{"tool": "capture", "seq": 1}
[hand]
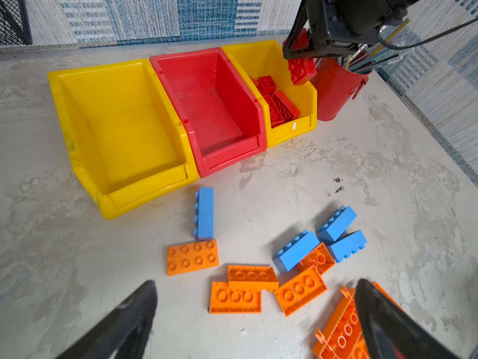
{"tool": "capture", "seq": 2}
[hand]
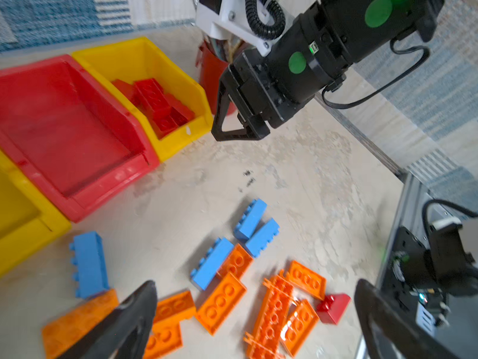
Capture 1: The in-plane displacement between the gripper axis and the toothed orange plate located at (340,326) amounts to 113 mm right and 198 mm down.
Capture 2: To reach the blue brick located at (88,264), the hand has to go left.
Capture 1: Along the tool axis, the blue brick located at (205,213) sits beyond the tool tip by 157 mm.
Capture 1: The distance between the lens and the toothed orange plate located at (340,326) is 263 mm.
